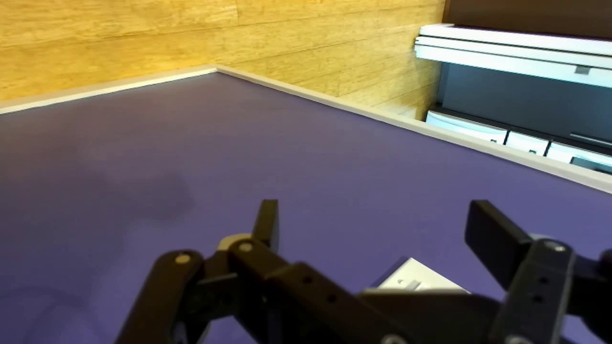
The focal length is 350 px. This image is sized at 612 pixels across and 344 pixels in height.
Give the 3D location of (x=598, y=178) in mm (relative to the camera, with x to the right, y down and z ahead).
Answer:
(460, 8, 558)

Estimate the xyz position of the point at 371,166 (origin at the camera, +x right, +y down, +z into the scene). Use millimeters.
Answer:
(106, -11, 596)

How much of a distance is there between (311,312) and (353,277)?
323 mm

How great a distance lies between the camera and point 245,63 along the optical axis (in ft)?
5.031

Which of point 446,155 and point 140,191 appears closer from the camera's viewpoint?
point 140,191

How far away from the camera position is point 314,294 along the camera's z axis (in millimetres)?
87

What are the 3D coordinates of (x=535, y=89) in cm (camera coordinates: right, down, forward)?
(167.1, -62.6, 259.1)

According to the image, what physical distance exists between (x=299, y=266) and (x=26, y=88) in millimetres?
1255

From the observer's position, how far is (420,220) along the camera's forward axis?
464 mm

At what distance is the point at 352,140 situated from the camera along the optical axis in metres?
0.689

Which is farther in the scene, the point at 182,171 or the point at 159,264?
the point at 182,171

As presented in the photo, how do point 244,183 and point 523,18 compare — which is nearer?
point 244,183

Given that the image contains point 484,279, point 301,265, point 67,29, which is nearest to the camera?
point 301,265

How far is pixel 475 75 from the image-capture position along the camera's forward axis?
2.835m

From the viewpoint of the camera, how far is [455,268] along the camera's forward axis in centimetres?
39.2

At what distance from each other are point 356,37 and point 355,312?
6.941ft

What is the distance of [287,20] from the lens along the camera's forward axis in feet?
5.323

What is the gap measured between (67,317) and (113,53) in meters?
1.046

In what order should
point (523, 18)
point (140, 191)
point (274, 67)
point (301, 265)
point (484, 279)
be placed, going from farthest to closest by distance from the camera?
point (523, 18) → point (274, 67) → point (140, 191) → point (484, 279) → point (301, 265)

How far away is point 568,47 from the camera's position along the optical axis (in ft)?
6.993

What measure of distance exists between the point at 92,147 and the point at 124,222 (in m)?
0.272

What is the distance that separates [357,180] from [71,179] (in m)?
0.452

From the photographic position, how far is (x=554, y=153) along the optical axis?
2.646 m
